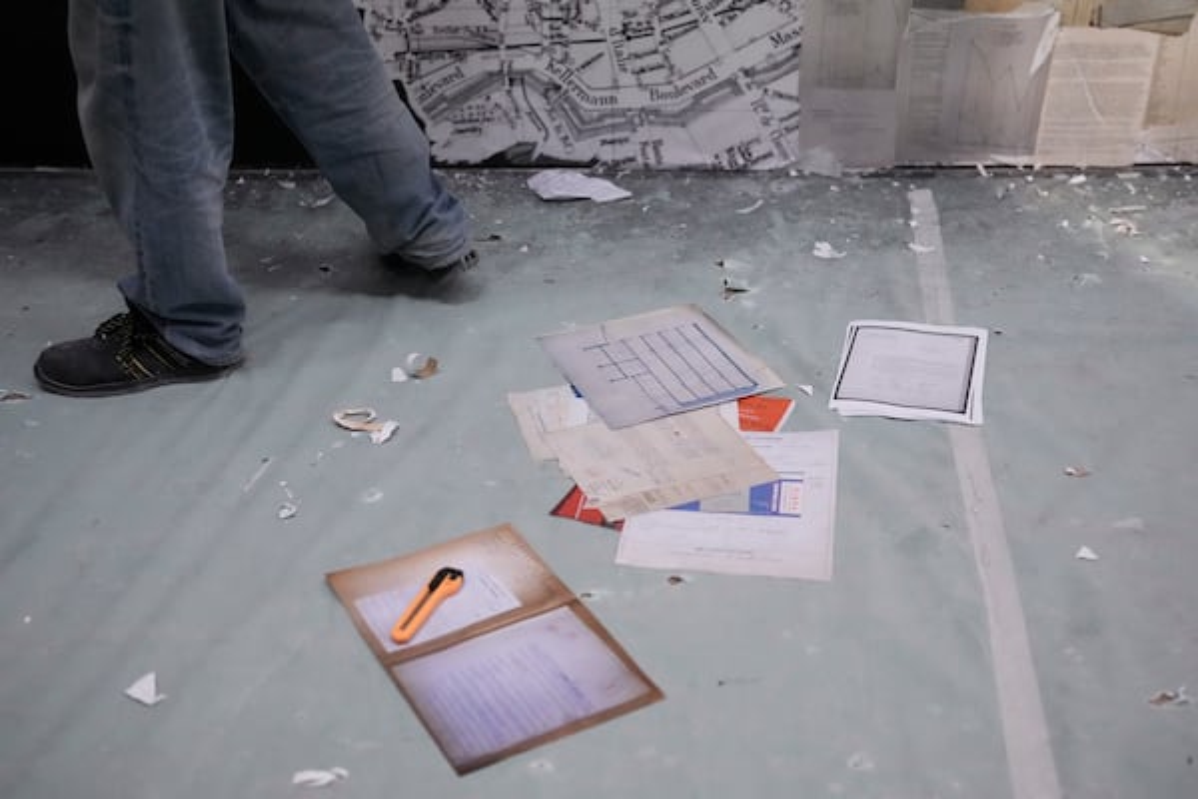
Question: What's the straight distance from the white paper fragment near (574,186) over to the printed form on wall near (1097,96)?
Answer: around 93.5 cm

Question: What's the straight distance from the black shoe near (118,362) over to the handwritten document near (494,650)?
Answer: around 82.4 cm

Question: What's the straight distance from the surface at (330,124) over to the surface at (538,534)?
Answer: around 77.3 cm

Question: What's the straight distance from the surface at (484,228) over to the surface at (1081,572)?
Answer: around 130.7 cm

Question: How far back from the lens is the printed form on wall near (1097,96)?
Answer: around 327.8 cm

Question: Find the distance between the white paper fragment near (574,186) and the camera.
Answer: around 335.5 cm

